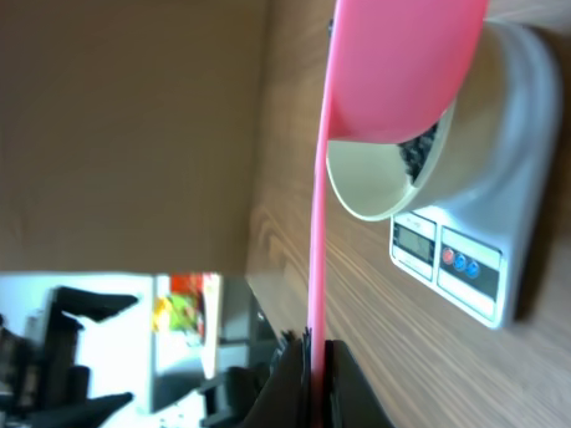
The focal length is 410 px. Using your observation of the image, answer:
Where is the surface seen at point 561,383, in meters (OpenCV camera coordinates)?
(0.179, 0.110, 0.246)

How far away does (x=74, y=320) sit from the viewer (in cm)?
43.1

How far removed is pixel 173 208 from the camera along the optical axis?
1.029 m

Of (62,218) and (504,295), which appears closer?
(504,295)

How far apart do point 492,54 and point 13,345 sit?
45.3 centimetres

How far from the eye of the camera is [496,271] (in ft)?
0.893

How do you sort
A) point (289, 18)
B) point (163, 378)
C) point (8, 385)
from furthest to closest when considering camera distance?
point (163, 378)
point (289, 18)
point (8, 385)

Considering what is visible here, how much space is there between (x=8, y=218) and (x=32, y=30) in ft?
1.335

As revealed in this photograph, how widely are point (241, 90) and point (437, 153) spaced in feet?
2.784

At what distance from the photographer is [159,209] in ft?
3.353

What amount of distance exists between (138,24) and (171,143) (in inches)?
10.43

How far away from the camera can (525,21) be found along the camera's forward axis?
0.908 feet

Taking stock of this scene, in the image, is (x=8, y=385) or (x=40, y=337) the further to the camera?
(x=40, y=337)

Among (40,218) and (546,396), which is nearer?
(546,396)

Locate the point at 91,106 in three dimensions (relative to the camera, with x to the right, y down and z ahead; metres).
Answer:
(-0.425, -0.238, 0.923)

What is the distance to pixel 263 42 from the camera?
3.240 feet

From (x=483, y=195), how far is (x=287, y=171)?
21.42 inches

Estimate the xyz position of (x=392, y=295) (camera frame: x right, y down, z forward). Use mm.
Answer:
(119, 90, 437)

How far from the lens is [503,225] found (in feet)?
0.874

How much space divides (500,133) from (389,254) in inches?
8.75

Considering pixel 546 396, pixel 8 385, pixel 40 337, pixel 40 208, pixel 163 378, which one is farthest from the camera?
pixel 163 378

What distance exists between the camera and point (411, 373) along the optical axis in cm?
40.2

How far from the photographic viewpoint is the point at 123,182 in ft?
3.222
